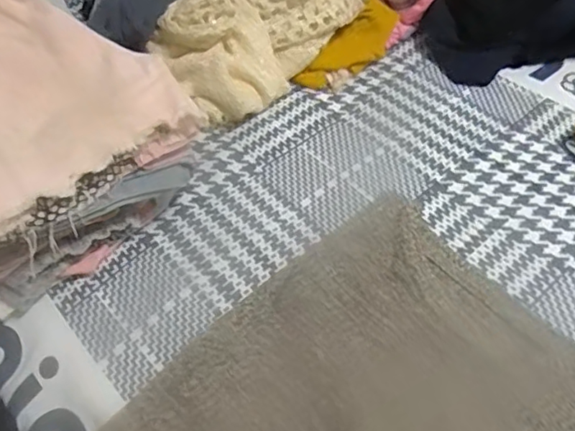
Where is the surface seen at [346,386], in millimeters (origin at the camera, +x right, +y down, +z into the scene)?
(49, 146, 502)

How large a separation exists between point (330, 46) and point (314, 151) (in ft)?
0.575

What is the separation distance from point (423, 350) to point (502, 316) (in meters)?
0.106

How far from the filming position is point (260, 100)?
2.342 ft

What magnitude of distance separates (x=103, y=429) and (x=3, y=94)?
357mm

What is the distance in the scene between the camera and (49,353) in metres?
0.560

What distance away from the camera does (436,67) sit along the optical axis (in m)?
0.817

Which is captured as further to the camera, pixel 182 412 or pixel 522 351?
pixel 522 351

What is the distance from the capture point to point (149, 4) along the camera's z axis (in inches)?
27.01

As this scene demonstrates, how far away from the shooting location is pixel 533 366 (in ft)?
1.773

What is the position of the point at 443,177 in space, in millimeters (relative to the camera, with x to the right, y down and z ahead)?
(182, -45, 692)

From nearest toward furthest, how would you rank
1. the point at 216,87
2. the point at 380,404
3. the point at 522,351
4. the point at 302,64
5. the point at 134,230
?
1. the point at 380,404
2. the point at 522,351
3. the point at 134,230
4. the point at 216,87
5. the point at 302,64

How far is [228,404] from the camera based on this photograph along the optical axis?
505mm

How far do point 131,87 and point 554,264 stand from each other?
47.8 cm

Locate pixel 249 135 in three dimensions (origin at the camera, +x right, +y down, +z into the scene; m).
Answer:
(-0.049, -0.101, 0.717)

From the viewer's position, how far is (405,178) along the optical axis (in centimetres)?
68.7

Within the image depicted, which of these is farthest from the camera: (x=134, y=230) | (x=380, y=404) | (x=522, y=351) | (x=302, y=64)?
(x=302, y=64)

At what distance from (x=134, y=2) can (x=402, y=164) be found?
1.262ft

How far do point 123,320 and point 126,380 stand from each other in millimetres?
61

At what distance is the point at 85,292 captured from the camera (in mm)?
588

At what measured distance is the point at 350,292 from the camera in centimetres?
53.7

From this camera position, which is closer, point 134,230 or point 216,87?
point 134,230
